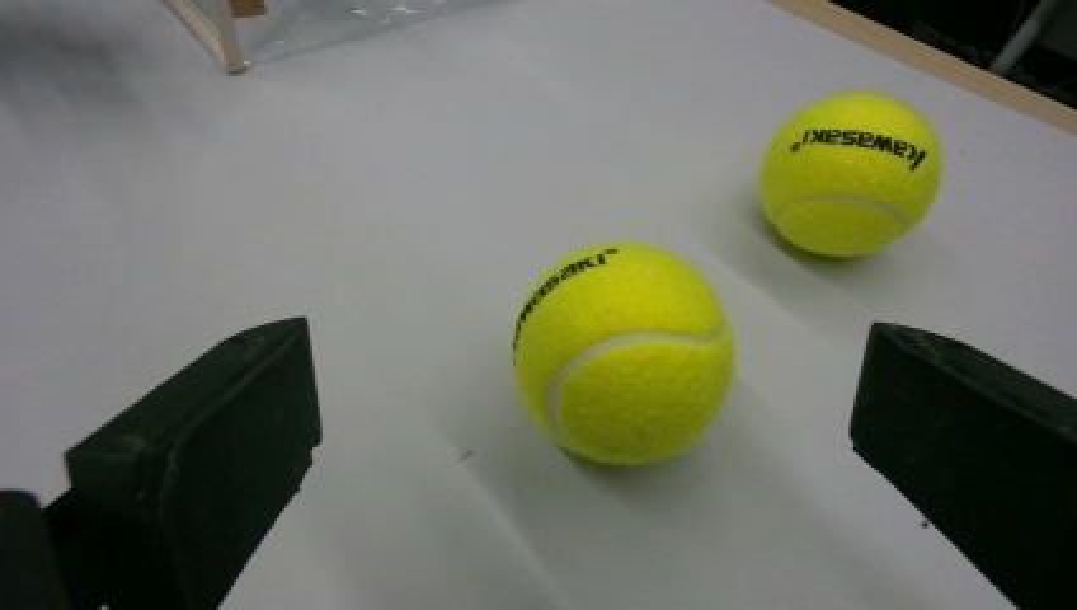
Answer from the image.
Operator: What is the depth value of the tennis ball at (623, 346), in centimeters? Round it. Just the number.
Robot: 14
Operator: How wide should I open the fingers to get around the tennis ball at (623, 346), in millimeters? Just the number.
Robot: 60
